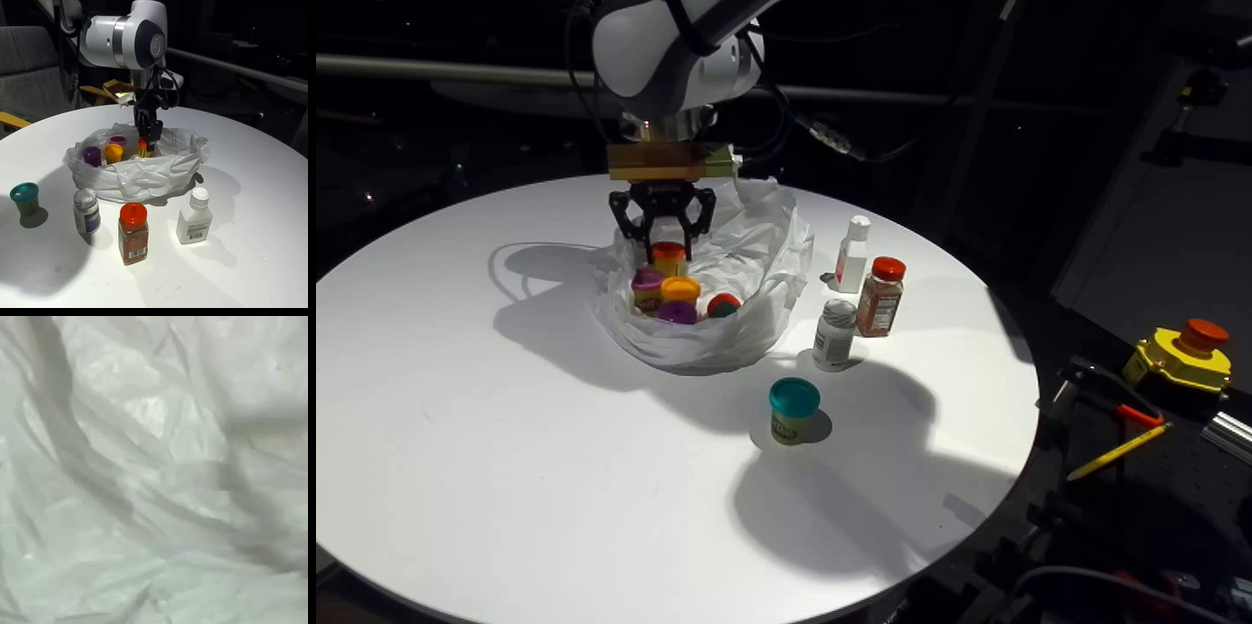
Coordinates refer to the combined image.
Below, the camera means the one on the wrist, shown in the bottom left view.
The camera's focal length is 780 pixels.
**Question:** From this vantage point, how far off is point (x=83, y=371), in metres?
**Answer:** 0.20 metres.

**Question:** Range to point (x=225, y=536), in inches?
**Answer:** 8 inches.

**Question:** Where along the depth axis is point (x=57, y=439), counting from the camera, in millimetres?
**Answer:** 207 millimetres.

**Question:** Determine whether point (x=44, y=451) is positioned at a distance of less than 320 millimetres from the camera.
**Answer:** Yes.

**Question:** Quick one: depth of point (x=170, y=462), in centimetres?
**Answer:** 20 centimetres.

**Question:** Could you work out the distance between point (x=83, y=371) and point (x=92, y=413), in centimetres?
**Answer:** 1 centimetre.

